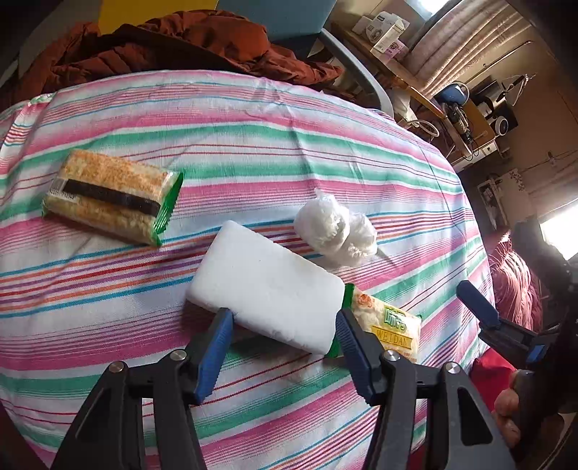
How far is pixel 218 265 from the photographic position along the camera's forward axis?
12.4cm

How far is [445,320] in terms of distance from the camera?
23.6 centimetres

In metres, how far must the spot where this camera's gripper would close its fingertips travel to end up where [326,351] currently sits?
0.04

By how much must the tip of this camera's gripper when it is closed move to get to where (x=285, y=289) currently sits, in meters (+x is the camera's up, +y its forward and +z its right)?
(0.012, 0.004, 0.001)

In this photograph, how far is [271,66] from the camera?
257mm

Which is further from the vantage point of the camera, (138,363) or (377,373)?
(138,363)

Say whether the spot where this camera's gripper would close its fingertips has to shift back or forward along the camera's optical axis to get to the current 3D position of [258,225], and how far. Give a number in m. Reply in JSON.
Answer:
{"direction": "forward", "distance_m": 0.034}

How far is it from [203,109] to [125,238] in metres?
0.14

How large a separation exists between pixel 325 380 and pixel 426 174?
0.39m

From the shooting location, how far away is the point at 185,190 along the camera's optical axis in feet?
0.48

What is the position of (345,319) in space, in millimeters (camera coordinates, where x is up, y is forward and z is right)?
(-33, 103, 30)

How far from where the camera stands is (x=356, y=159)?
244mm

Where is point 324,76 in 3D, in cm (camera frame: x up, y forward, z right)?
(36.2, 34.5, 8.3)

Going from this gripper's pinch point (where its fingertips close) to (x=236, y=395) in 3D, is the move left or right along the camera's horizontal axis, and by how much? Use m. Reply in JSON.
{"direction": "left", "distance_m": 0.031}

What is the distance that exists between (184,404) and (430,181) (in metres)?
0.46

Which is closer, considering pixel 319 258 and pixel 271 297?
pixel 271 297

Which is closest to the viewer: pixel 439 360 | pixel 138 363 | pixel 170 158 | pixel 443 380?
pixel 443 380

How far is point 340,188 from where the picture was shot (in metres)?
0.21

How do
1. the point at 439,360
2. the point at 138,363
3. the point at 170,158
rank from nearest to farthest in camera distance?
1. the point at 138,363
2. the point at 170,158
3. the point at 439,360

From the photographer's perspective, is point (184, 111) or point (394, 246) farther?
point (394, 246)

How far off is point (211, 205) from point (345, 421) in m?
0.21

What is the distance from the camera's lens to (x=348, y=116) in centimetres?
27.1

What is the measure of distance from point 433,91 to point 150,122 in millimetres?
1562

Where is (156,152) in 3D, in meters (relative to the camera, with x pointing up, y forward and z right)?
(0.080, 0.143, -0.102)

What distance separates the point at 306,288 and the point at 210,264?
61 mm

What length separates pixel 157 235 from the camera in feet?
0.40

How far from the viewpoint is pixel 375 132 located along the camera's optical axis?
29.2 cm
